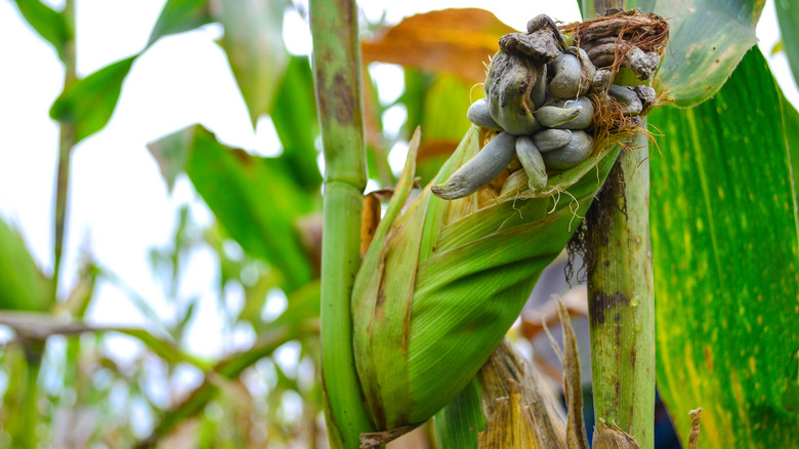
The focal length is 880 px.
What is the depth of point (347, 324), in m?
0.352
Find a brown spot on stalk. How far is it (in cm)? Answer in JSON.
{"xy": [344, 100], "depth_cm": 37.1}
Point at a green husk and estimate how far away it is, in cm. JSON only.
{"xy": [455, 282], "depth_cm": 33.2}
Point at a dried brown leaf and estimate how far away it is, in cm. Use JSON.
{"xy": [440, 41], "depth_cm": 60.2}
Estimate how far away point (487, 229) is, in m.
0.327
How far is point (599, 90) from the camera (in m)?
0.297
